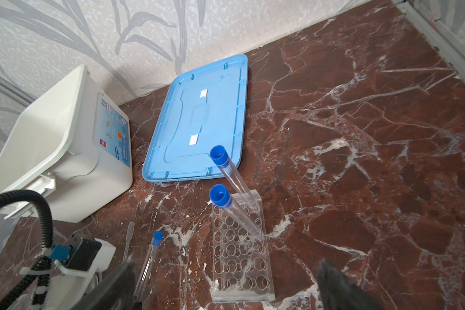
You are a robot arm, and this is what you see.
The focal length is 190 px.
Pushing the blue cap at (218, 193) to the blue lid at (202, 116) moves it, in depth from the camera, farther
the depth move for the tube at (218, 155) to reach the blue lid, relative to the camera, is farther
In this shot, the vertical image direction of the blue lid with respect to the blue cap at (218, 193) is up.
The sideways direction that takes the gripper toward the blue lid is left.
